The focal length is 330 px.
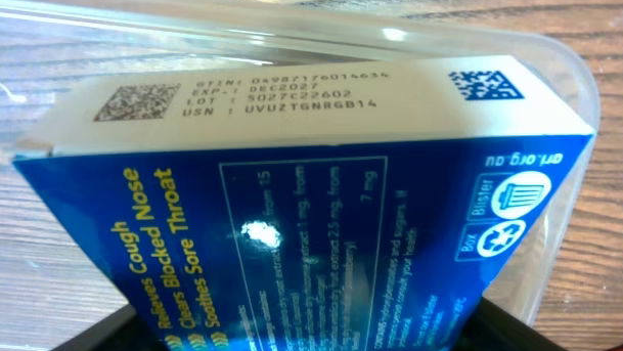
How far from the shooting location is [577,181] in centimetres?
17.8

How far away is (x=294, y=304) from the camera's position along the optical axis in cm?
6.1

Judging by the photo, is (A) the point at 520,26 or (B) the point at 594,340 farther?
(B) the point at 594,340

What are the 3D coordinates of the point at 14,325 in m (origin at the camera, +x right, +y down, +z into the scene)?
(-0.191, 0.097, 0.210)

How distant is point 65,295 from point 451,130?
0.812 feet

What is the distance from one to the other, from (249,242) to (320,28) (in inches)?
5.20

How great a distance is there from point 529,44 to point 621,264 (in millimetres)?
142

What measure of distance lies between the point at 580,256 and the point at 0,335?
0.36 meters

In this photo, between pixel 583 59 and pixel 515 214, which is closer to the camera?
pixel 515 214

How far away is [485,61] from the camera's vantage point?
0.181ft

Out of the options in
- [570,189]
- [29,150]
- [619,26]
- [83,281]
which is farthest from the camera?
[83,281]

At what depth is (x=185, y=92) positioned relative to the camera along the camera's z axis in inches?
2.04

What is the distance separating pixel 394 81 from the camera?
0.05 metres

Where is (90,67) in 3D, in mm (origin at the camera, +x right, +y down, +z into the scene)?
(-109, -54, 162)

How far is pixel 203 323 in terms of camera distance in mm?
65

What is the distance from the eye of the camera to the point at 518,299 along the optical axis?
7.91 inches

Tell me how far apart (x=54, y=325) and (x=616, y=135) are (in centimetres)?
34.6

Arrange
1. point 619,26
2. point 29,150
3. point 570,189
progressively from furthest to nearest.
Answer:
point 570,189, point 619,26, point 29,150

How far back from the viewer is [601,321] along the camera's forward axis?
0.674 feet

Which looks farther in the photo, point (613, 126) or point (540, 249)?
point (540, 249)

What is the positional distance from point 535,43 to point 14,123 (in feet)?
0.87

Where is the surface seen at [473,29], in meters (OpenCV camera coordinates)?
(0.076, -0.069, 0.156)

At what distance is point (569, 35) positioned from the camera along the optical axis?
15.7 cm
